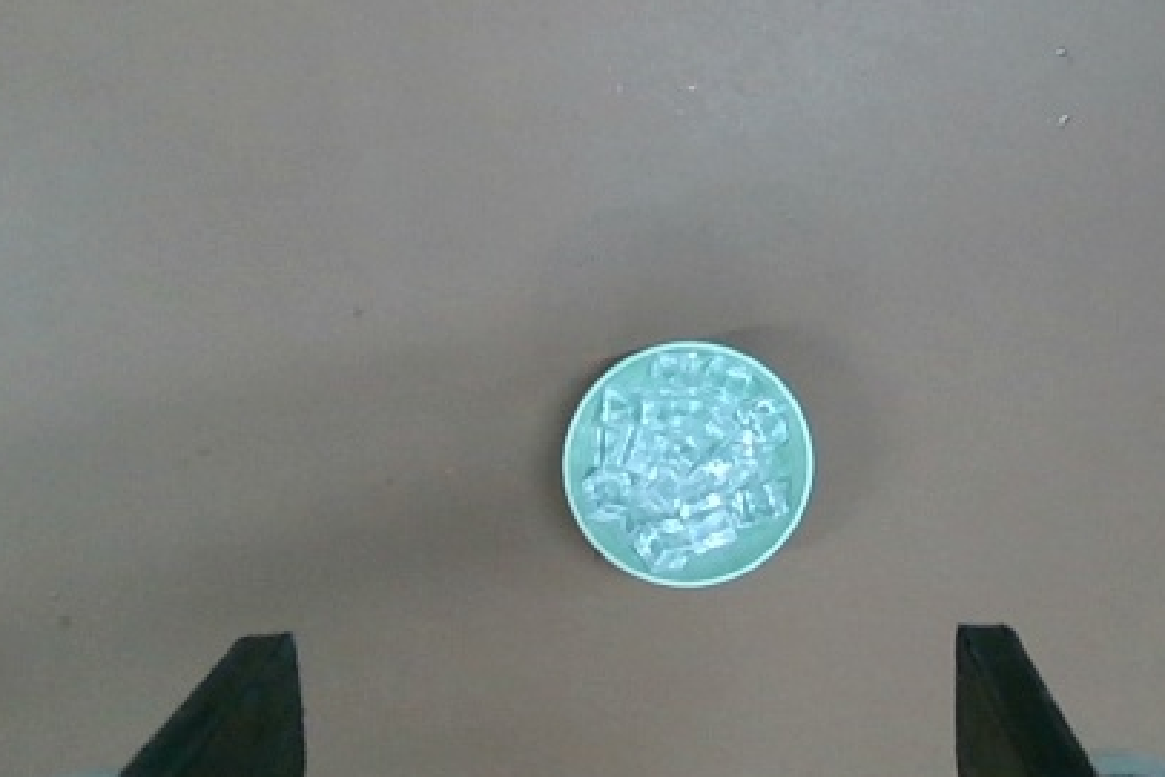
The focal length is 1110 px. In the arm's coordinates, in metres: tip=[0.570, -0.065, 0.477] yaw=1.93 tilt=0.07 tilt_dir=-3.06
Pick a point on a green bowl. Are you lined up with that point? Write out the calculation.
Green bowl: at (790, 463)
Going straight down, the gripper lands at: (662, 307)
Gap right in the image: about 0.068 m
Gap up in the image: about -0.082 m
Image right, in the arm's axes = (cos(yaw), sin(yaw)) = (cos(1.93), sin(1.93)) = (-0.352, 0.936)
Image up, in the arm's axes = (-sin(yaw), cos(yaw)) = (-0.936, -0.352)
Move = gap right * image right + gap up * image up = 0.068 * (-0.352, 0.936) + (-0.082) * (-0.936, -0.352) = (0.053, 0.093) m
New position = tip + move = (0.570, -0.065) + (0.053, 0.093) = (0.623, 0.028) m
Distance to move = sqrt(0.053^2 + 0.093^2) = 0.107 m
Lined up (within 0.02 m)? 0.107 >= 0.02, so no
